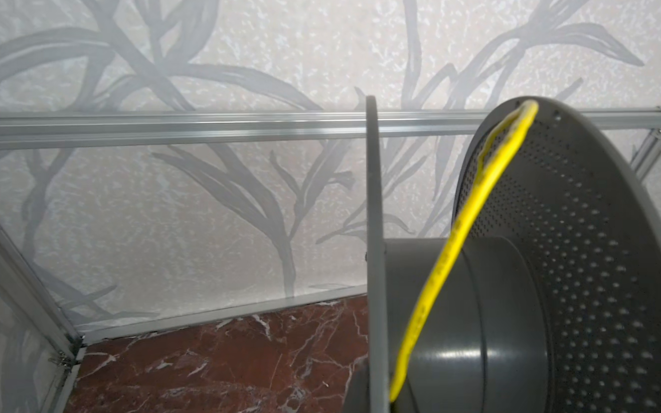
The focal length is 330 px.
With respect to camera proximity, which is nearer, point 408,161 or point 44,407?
point 408,161

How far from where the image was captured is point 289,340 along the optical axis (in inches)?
26.37

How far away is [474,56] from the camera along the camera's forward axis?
19.55 inches

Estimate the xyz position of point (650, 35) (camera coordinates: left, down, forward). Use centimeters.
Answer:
(-57.3, -28.7, 51.3)

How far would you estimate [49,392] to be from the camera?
2.155 ft

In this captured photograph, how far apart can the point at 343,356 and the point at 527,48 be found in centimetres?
60.2

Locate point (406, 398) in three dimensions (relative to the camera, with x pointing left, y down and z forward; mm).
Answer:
(-19, 43, 80)

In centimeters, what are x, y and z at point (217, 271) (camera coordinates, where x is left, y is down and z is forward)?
(20.5, 11.4, 67.9)

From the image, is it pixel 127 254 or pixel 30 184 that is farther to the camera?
pixel 127 254

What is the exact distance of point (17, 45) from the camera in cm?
41.5

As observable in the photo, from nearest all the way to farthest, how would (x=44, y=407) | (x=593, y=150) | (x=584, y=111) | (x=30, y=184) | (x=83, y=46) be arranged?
(x=593, y=150), (x=83, y=46), (x=30, y=184), (x=584, y=111), (x=44, y=407)

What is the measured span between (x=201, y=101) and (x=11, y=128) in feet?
0.630

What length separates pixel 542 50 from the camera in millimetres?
506

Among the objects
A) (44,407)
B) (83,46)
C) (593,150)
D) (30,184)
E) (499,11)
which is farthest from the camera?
(44,407)

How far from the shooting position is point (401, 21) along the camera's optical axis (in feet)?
1.483

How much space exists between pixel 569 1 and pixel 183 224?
2.299ft

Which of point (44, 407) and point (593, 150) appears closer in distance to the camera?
point (593, 150)

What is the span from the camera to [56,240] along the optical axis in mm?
576

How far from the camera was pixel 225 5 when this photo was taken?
416 millimetres

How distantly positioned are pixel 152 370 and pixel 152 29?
51.0cm

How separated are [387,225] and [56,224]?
52.9 centimetres

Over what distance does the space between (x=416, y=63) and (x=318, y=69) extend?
14.8 centimetres

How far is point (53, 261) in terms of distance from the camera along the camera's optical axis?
0.598m
